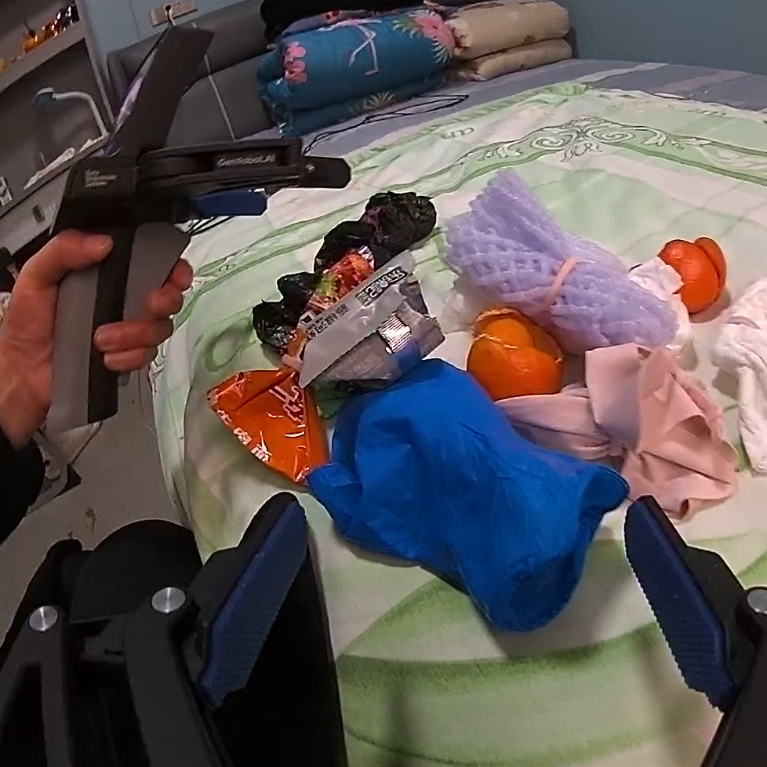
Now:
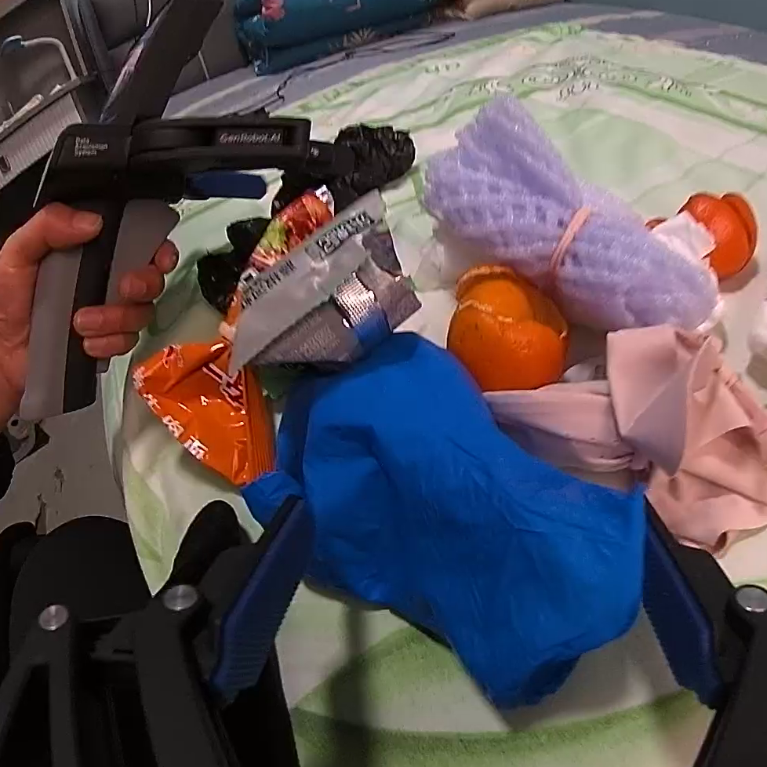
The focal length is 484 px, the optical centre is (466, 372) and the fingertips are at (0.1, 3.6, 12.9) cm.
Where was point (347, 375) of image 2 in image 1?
[388, 390]
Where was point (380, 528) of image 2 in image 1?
[414, 498]
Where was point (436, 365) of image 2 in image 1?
[457, 381]
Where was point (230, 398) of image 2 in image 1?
[292, 414]
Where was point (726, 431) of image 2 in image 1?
[681, 420]
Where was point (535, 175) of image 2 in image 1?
[533, 235]
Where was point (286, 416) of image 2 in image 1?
[338, 427]
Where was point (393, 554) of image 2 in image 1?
[424, 519]
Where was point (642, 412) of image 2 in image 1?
[609, 405]
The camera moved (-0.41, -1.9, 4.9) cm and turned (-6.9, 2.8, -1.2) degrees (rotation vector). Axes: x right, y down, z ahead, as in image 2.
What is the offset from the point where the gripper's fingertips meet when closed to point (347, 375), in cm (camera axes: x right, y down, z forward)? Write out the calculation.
Same point in image 1: (388, 390)
Lens distortion: small
Without the rotation = (388, 390) rotated by (6.9, -2.8, 1.2) degrees = (363, 330)
Shift in y = 330 − 375 = -45 px
Pixels from centre = 330 − 372 = -42 px
Depth = (focal length × move down − pixels from centre × move ahead) / shift = (484 × (-1.9) − (-42) × 4.9) / (-45) = (-919.6 − (-205.8)) / (-45) = -713.8 / (-45) = 15.9 cm
Right of the camera = (x − centre x) × depth / focal length = (347 − 466) × 15.9 / 484 = -3.9 cm
Down from the camera = (y − centre y) × depth / focal length = (375 − 372) × 15.9 / 484 = 0.1 cm
Offset = (right, down, depth) − fingertips = (-3.9, 0.1, 15.9) − (0.1, 3.6, 12.9) = (-4.0, -3.5, 3.0) cm
Between the fingers? no
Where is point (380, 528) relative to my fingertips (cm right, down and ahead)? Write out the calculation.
Same point in image 1: (414, 498)
Lens distortion: small
Without the rotation = (414, 498) rotated by (6.9, -2.8, 1.2) degrees = (389, 437)
Shift in y = 437 − 528 = -91 px
Pixels from centre = 437 − 372 = 65 px
Depth = (focal length × move down − pixels from centre × move ahead) / shift = (484 × (-1.9) − 65 × 4.9) / (-91) = (-919.6 − 318.5) / (-91) = -1238.1 / (-91) = 13.6 cm
Right of the camera ≈ -2.5 cm
Down from the camera ≈ 4.6 cm
Offset = (right, down, depth) − fingertips = (-2.5, 4.6, 13.6) − (0.1, 3.6, 12.9) = (-2.6, 1.0, 0.7) cm
Between the fingers? maybe
